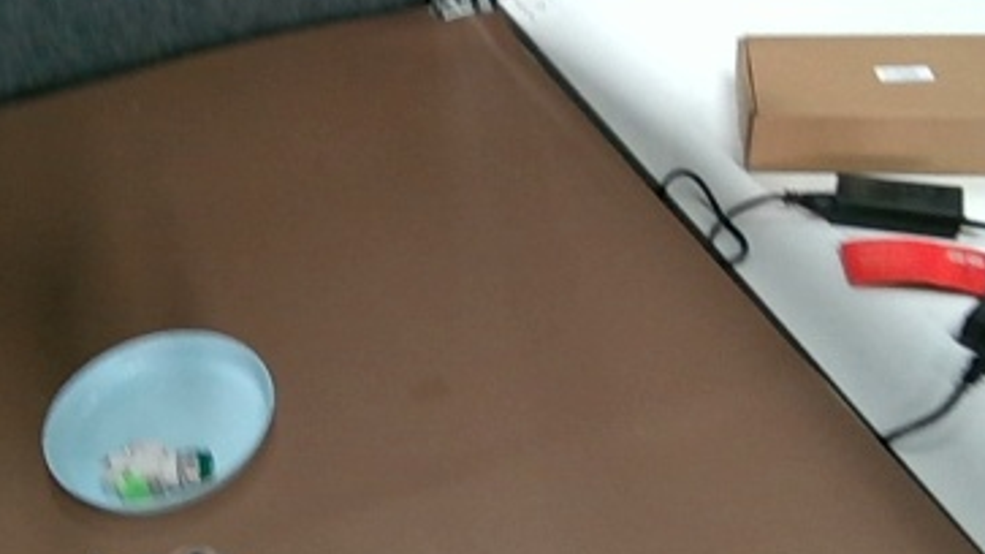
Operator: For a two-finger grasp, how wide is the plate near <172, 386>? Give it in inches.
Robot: 7.1
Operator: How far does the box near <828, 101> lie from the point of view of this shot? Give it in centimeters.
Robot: 99.7
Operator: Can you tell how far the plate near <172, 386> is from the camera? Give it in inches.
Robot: 33.9
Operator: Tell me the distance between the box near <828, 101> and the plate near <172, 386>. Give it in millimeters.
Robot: 663
